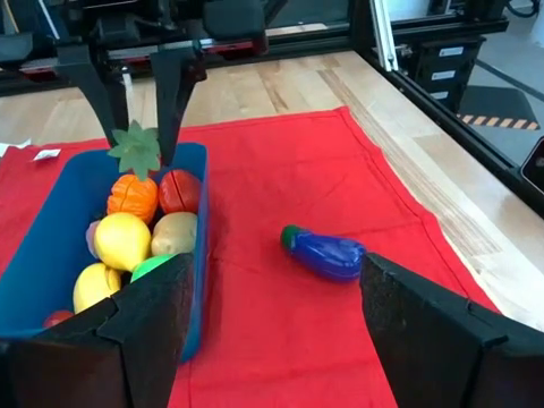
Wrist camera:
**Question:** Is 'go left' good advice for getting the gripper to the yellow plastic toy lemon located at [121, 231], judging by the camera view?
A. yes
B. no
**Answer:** A.

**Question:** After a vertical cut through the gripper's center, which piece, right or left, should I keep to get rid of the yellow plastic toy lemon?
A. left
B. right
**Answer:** B.

